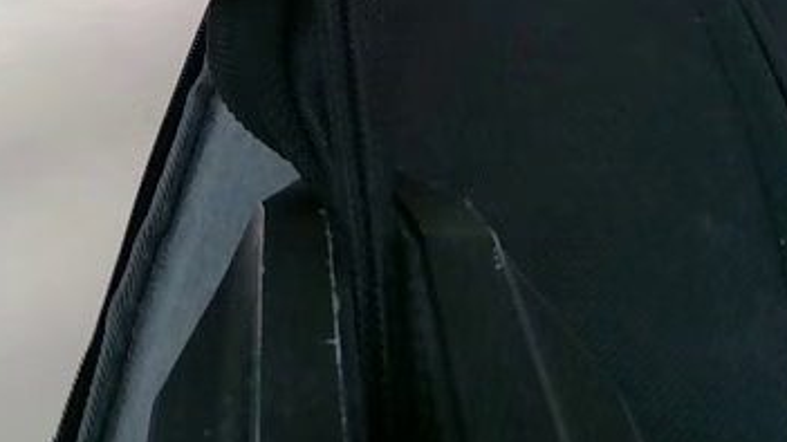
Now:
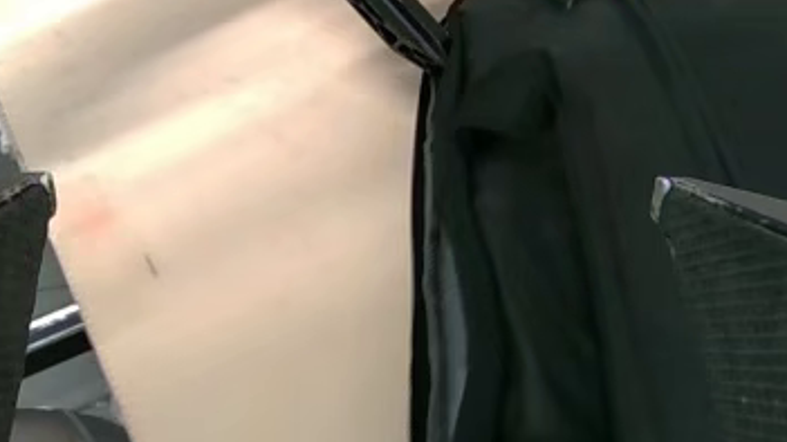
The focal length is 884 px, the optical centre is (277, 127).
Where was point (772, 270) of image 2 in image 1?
on the gripper
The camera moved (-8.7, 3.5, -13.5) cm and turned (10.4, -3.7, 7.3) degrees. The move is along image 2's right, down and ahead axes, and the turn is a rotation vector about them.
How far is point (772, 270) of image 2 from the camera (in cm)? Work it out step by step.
Match in image 1: it moves with the camera, so can't triangulate
Depth: about 8.1 cm
